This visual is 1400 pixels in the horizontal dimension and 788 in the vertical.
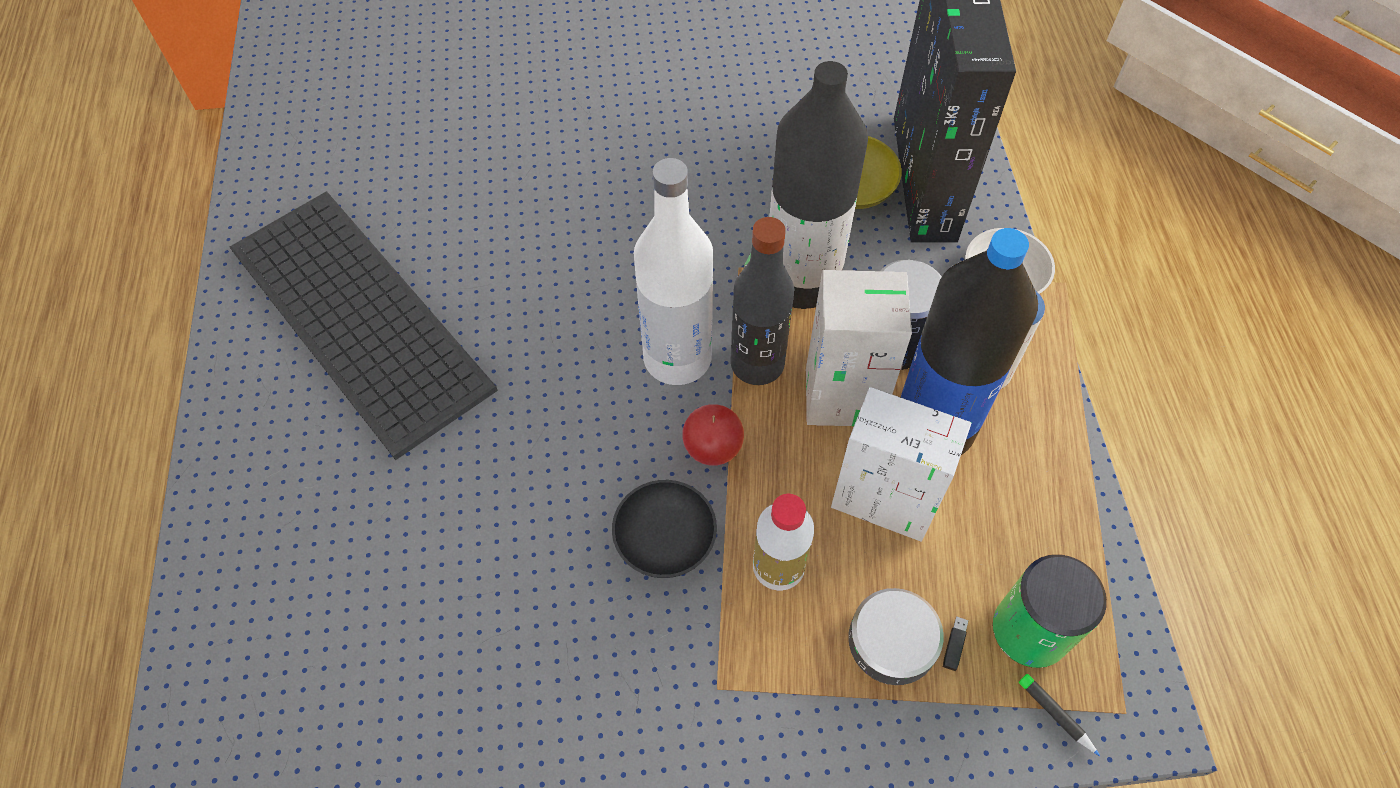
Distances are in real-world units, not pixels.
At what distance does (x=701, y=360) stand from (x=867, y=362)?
198 mm

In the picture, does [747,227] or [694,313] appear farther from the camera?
[747,227]

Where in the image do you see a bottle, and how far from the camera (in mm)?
[762,308], 1015 mm

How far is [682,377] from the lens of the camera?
1128mm

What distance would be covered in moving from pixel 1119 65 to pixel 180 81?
2263mm

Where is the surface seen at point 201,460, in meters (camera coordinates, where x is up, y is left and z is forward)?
(-0.070, 0.524, 1.098)

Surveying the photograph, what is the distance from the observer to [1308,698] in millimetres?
1826

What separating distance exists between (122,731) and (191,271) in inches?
38.82

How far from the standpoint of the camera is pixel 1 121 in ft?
8.232

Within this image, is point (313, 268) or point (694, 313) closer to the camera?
point (694, 313)

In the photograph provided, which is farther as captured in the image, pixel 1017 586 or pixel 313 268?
pixel 313 268

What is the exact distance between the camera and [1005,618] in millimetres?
959

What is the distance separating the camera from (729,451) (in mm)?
1054

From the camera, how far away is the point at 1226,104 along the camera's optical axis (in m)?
2.122

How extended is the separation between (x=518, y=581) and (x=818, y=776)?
0.340 metres

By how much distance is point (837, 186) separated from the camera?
3.318 feet

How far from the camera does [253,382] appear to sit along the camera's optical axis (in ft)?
3.755

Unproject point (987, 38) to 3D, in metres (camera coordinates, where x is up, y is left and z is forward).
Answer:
(0.350, -0.283, 1.027)
